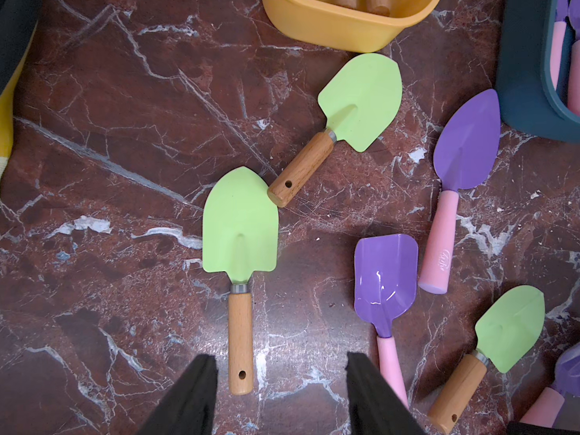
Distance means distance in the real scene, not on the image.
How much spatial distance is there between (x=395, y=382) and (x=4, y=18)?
44.7 centimetres

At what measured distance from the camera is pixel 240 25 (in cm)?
26.2

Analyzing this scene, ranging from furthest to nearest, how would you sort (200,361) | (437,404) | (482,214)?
1. (482,214)
2. (437,404)
3. (200,361)

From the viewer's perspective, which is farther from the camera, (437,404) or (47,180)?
(437,404)

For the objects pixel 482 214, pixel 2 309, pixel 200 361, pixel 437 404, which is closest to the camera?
pixel 200 361

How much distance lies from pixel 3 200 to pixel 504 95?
1.655ft

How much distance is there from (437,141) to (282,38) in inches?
7.78

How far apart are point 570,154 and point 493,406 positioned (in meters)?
0.298

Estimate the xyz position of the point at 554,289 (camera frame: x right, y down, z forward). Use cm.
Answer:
(32.1, 8.2, 33.4)

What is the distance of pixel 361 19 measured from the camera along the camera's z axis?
21.6 cm

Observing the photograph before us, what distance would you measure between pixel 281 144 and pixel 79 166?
19.0cm

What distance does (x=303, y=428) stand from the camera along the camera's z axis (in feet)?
0.907

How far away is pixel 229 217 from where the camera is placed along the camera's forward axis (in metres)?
0.256

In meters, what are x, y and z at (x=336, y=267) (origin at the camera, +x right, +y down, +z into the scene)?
(0.049, 0.049, 0.283)

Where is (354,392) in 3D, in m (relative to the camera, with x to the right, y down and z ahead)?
(0.020, 0.053, 0.086)

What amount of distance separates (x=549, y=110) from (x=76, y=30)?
17.59 inches

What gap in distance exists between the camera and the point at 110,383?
24.2 cm

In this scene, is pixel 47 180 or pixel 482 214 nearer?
pixel 47 180

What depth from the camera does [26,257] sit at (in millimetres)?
229

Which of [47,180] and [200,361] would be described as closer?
[200,361]

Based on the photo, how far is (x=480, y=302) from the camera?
315mm

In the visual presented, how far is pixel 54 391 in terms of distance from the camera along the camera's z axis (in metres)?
0.233

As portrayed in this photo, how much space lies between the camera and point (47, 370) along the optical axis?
0.762ft
